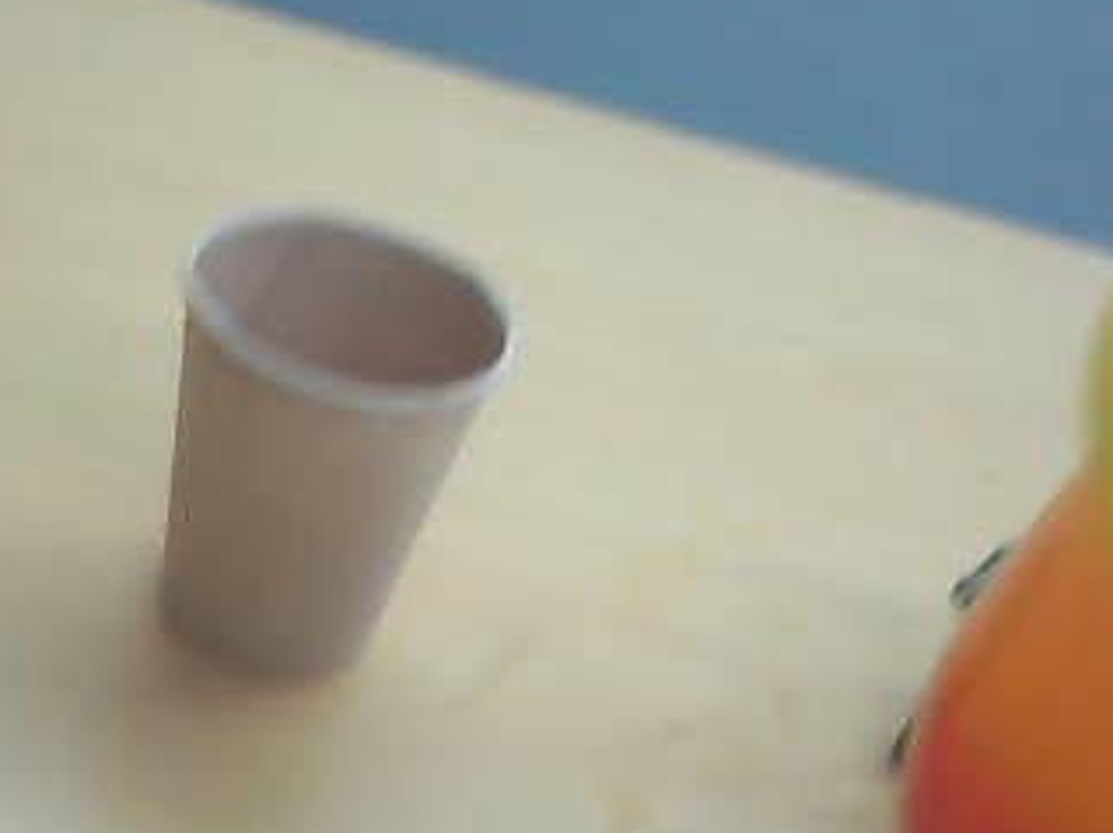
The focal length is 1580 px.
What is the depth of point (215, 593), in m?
0.36
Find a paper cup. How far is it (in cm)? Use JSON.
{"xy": [341, 341], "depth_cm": 38.1}
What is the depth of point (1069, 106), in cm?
72.1
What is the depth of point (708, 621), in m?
0.44
